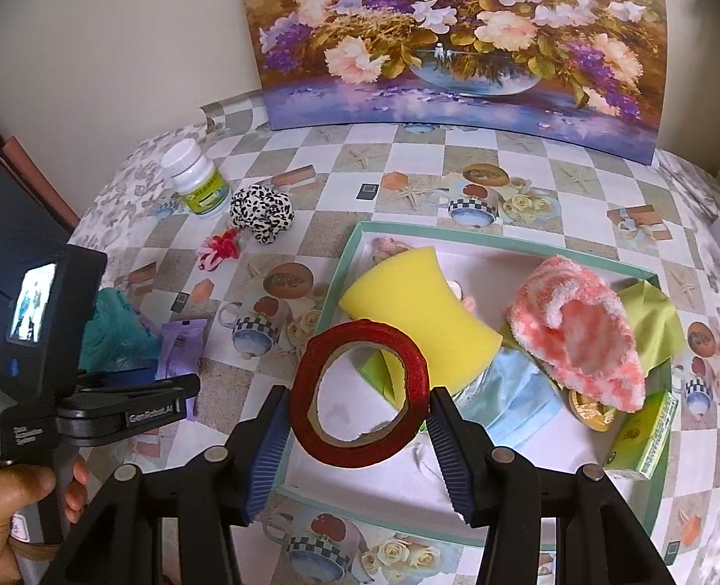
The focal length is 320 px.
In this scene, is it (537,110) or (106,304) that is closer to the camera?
(106,304)

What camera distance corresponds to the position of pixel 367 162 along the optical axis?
0.372 meters

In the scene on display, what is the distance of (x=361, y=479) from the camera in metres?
0.206

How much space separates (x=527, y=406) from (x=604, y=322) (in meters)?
0.081

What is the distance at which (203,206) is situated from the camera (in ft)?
1.176

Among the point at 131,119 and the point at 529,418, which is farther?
the point at 131,119

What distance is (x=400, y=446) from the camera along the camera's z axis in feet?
0.350

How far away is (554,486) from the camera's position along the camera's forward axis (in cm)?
6.1

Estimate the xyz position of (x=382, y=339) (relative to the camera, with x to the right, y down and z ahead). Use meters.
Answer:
(0.008, 0.017, 0.117)

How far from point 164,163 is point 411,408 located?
0.368m

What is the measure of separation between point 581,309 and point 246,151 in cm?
48.6

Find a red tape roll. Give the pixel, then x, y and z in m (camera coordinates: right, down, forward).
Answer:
[410, 358], at (0.018, 0.024, 0.114)

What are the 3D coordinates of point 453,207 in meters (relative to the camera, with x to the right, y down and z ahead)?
(0.096, -0.089, 0.314)

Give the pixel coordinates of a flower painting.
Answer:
(454, 34)

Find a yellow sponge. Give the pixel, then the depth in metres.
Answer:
(413,301), 0.203 metres

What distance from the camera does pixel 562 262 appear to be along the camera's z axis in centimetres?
18.1

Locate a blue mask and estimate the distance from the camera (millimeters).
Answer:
[512,400], 190 millimeters

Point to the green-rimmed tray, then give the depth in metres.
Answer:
[350,248], 0.277 metres

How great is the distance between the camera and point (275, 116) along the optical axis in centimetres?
44.2

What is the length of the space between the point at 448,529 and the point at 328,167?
0.398 meters

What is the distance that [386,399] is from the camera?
213mm

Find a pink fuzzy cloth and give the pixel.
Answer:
(580, 337)

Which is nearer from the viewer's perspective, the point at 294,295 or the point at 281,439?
the point at 281,439
